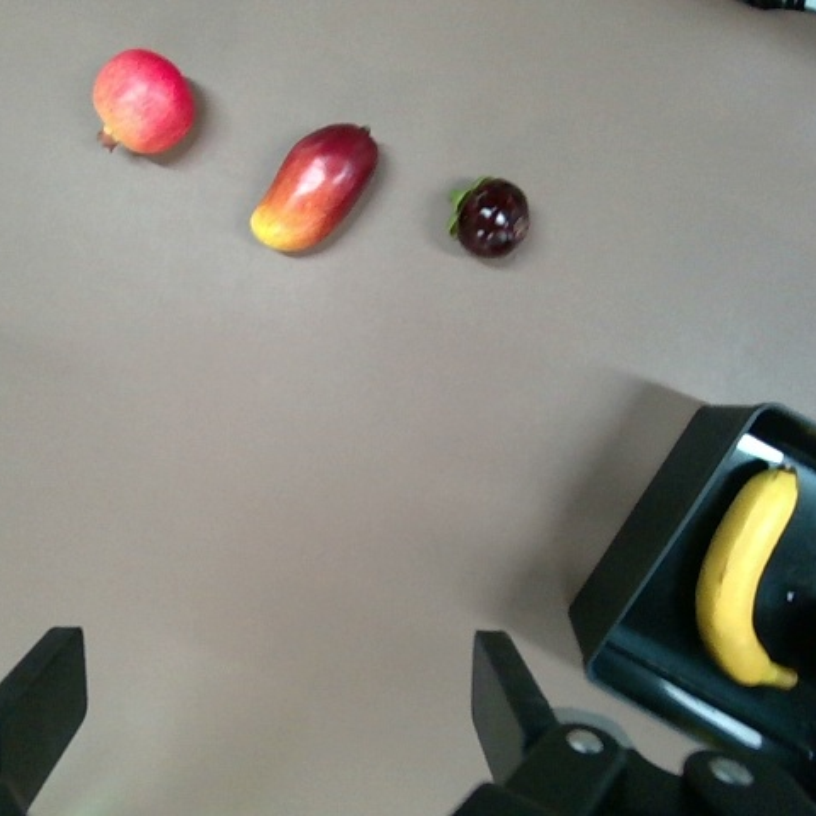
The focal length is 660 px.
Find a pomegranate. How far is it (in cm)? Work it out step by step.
Position in the image: (141, 101)
Endpoints: (98, 113), (192, 91)
Apparent size = √((192 − 98)² + (113 − 91)²) = 97 px
Real size ≈ 7.9 cm
Depth = focal length × real size / apparent size = 660 × 7.9 / 97 = 53.8 cm
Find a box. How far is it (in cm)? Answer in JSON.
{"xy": [655, 548], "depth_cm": 49.3}
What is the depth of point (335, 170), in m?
0.517
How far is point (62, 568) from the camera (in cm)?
65.3
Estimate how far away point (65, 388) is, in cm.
63.0
